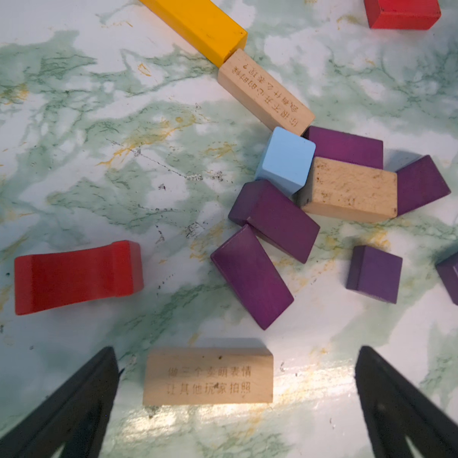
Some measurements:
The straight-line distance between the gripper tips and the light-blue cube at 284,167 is 11 cm.
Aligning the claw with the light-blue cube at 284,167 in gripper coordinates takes 3 cm to the right and 4 cm up.
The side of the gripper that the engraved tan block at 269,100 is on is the right.
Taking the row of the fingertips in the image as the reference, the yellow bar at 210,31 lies above it.
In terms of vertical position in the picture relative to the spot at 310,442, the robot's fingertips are further up.
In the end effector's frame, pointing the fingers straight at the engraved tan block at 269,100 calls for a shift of 3 cm to the right and 7 cm up.
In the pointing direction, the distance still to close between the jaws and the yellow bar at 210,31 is 17 cm.
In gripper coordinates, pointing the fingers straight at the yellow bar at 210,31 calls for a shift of 2 cm to the left and 12 cm up.
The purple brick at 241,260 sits 7 cm from the gripper's fingertips.
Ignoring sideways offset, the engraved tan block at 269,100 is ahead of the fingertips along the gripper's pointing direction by 14 cm.
